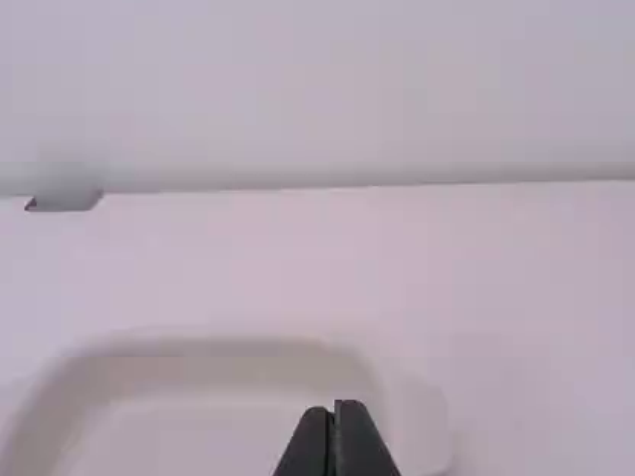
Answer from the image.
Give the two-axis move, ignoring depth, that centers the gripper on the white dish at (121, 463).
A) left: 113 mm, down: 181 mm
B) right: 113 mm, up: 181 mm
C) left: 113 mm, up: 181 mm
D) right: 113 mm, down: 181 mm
A
